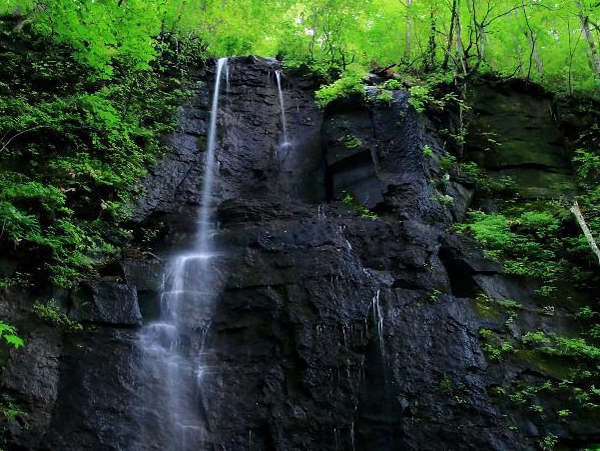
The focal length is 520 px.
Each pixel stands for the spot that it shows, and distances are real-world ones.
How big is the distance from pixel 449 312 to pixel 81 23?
748 centimetres

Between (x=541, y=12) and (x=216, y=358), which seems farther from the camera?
(x=541, y=12)

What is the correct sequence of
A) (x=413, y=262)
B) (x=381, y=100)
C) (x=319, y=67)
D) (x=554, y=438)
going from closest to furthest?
(x=554, y=438)
(x=413, y=262)
(x=381, y=100)
(x=319, y=67)

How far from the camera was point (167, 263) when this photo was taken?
884cm

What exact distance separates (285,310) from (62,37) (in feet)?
17.4

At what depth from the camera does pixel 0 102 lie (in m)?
9.67

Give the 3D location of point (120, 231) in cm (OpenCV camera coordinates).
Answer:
(-339, 11, 957)

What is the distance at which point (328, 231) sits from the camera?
931cm

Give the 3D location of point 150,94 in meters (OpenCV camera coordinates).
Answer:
(-3.60, -3.13, 12.32)

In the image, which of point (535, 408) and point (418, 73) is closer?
point (535, 408)

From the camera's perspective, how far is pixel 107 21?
8.41 m

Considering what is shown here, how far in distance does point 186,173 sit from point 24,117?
11.2 feet

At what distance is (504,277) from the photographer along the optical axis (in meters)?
9.57

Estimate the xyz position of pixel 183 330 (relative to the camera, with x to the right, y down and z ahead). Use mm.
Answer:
(-1843, 1650, 8031)

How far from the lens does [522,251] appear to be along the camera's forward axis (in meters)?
10.1

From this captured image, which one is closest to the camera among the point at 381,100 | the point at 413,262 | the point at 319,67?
the point at 413,262

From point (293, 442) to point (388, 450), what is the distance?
132 centimetres

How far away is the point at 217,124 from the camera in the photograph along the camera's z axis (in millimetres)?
12904

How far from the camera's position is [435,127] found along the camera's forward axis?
40.0 feet

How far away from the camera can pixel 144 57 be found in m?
10.1

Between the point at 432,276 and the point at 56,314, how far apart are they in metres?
6.12

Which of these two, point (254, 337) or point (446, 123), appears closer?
point (254, 337)

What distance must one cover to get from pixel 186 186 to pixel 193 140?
152 cm
